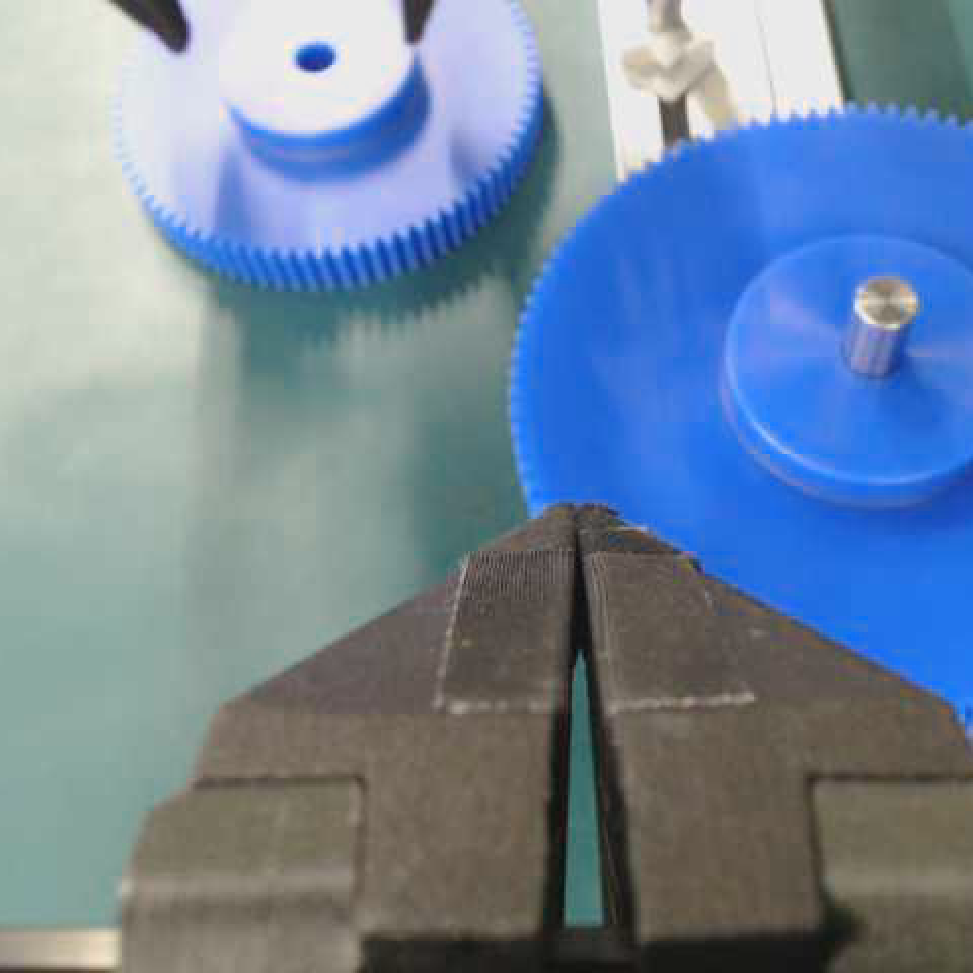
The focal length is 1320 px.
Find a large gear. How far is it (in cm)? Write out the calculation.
Location: (307, 153)
Edge pixels: (118, 144), (536, 144)
Size in the image = 536 - 118 = 418 px
Real size: about 11.5 cm
Depth = focal length * real size / size in the image = 1320 * 11.5 / 418 = 36.3 cm
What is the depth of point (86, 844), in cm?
29.2
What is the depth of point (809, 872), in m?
0.078
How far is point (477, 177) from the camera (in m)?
0.344
